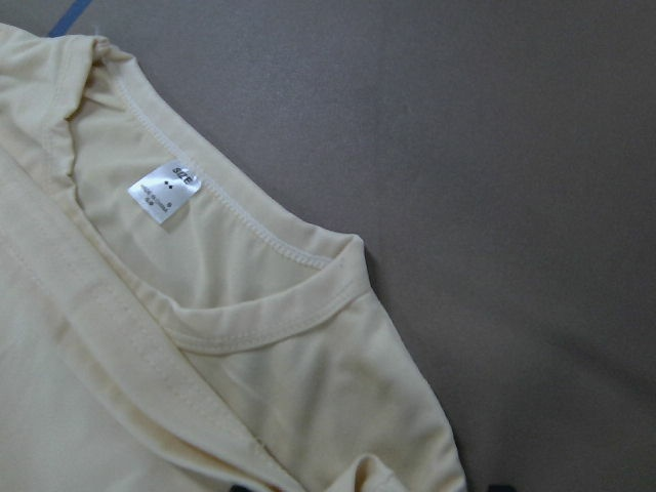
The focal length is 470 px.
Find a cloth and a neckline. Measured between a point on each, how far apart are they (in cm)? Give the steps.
Cloth: pixel (215, 347), depth ≈ 18.3 cm
Neckline: pixel (253, 323), depth ≈ 18.1 cm
Difference across the image ≈ 1.8 cm
Depth difference = 18.3 - 18.1 = 0.2 cm
Straight-line distance = sqrt(difference across the image^2 + depth difference^2) = sqrt(1.8^2 + 0.2^2) = 1.8 cm
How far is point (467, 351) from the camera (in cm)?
16.5
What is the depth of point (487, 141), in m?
0.18
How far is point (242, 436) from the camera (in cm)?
16.8
